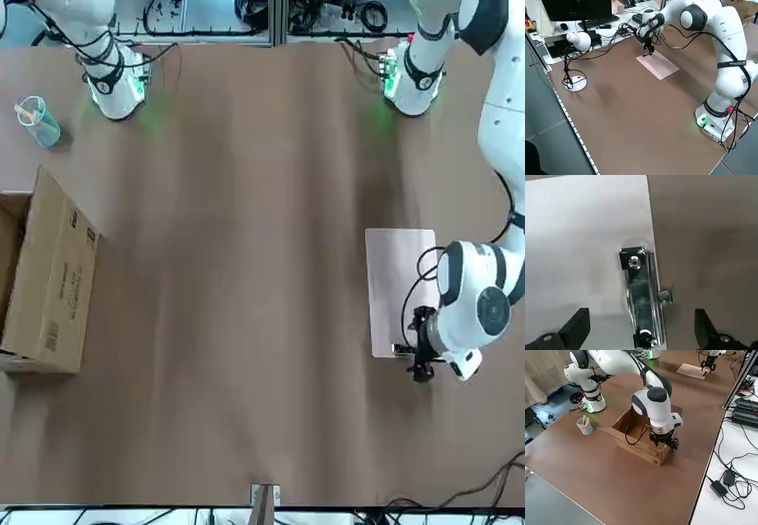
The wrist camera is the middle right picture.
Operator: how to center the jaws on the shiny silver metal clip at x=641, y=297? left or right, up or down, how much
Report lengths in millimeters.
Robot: Approximately 1 millimetre to the left and 13 millimetres up.
